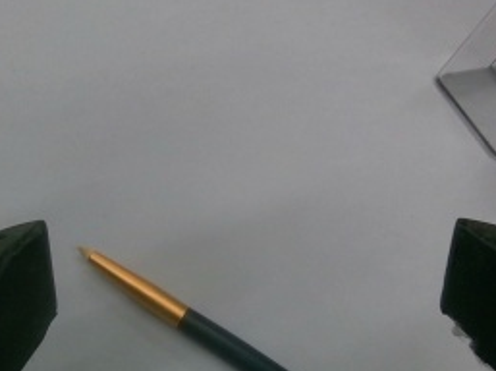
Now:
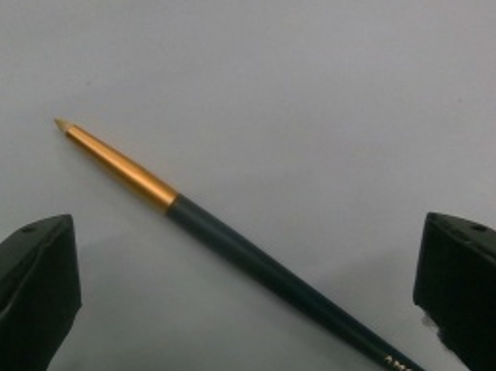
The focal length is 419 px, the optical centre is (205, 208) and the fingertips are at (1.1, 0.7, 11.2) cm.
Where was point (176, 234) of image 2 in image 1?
[188, 346]
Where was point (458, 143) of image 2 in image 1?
[419, 252]
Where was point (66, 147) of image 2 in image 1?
[88, 272]
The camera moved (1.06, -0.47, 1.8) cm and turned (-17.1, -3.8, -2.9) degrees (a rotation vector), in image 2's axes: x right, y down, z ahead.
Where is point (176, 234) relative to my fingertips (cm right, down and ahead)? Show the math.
Match in image 1: (188, 346)
Lens distortion: small
Corrected for the turn = (188, 346) rotated by (17.1, 3.8, 2.9) degrees = (213, 216)
Disparity in x = 213 - 176 = 37 px
Pixels from centre = 213 - 205 = 8 px
Depth = (focal length * move right - pixels from centre * move ahead) / disparity = (419 * 1.06 - 8 * 1.8) / 37 = (444.14 - 14.4) / 37 = 429.74 / 37 = 11.6 cm
Right of the camera = (x - centre x) * depth / focal length = (176 - 205) * 11.6 / 419 = -0.8 cm
Down from the camera = (y - centre y) * depth / focal length = (234 - 208) * 11.6 / 419 = 0.7 cm
Offset = (right, down, depth) - fingertips = (-0.8, 0.7, 11.6) - (1.1, 0.7, 11.2) = (-1.9, 0.0, 0.4) cm
Between the fingers? yes
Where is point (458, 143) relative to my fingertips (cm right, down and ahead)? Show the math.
Match in image 1: (419, 252)
Lens distortion: small
Corrected for the turn = (419, 252) rotated by (17.1, 3.8, 2.9) degrees = (458, 137)
Disparity in y = 137 - 143 = -6 px, too small to triangulate
Depth by eye: about 13.7 cm
Right of the camera = (x - centre x) * depth / focal length = (458 - 205) * 13.7 / 419 = 8.3 cm
Down from the camera = (y - centre y) * depth / focal length = (143 - 208) * 13.7 / 419 = -2.1 cm
Offset = (right, down, depth) - fingertips = (8.3, -2.1, 13.7) - (1.1, 0.7, 11.2) = (7.2, -2.8, 2.5) cm
Between the fingers? no
